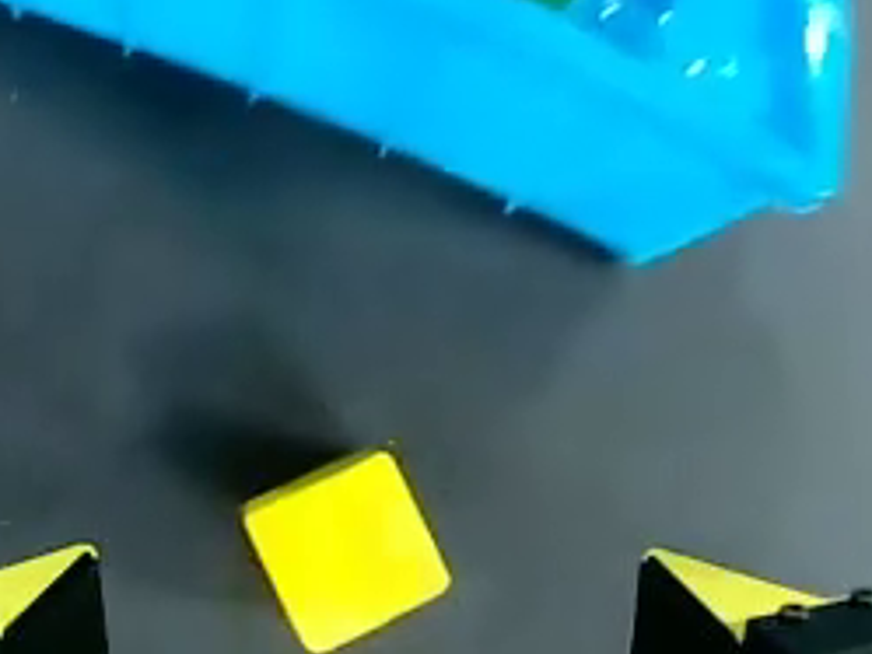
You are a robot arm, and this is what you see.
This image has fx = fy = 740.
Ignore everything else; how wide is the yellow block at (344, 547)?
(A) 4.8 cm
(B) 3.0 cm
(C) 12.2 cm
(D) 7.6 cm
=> (B) 3.0 cm
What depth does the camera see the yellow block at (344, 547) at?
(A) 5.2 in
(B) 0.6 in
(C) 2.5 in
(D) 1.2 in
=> (A) 5.2 in
